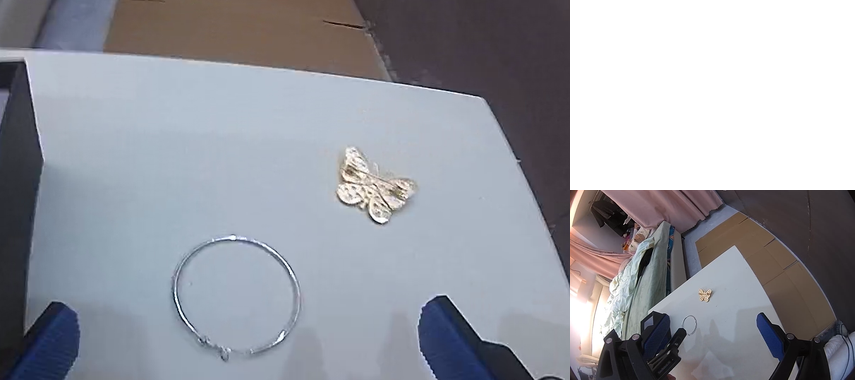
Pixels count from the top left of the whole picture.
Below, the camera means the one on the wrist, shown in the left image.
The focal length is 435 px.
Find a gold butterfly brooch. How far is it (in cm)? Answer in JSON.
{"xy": [375, 186], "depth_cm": 21.0}
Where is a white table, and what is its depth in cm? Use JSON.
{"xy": [180, 153], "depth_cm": 20.2}
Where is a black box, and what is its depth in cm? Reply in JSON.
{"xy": [18, 188], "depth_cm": 13.6}
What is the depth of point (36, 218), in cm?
16.6
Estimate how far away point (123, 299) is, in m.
0.16
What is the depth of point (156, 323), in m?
0.15
